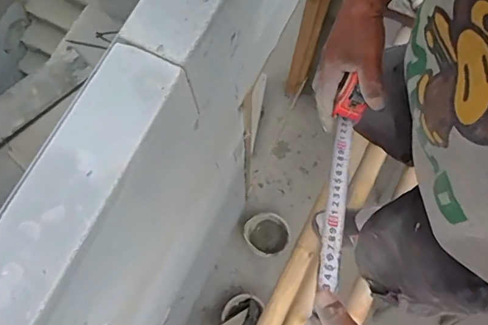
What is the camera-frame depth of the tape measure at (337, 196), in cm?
48.3
